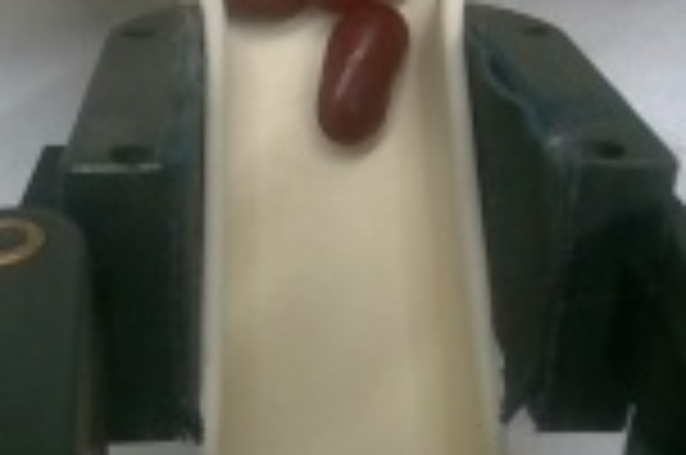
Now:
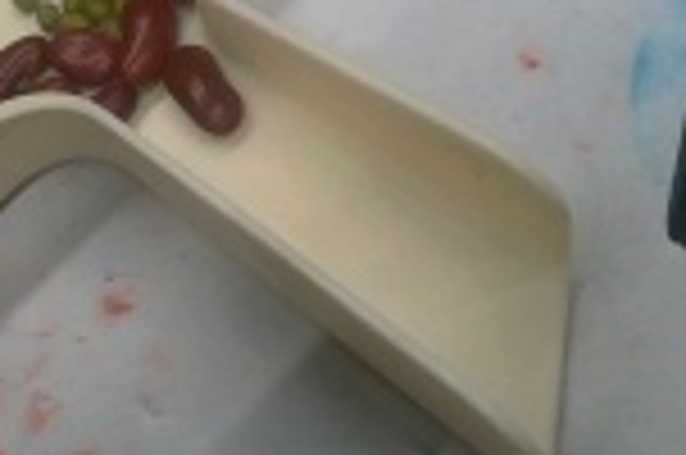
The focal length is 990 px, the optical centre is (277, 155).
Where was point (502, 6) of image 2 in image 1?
hidden
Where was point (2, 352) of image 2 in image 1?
out of view
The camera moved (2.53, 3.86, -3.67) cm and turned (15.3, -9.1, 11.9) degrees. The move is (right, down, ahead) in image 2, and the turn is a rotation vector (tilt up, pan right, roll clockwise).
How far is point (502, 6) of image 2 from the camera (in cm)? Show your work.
Same point in image 1: hidden, so can't triangulate
Depth: about 14.9 cm
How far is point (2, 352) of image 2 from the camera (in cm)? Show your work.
Same point in image 1: out of view, so can't triangulate
Depth: about 14.0 cm
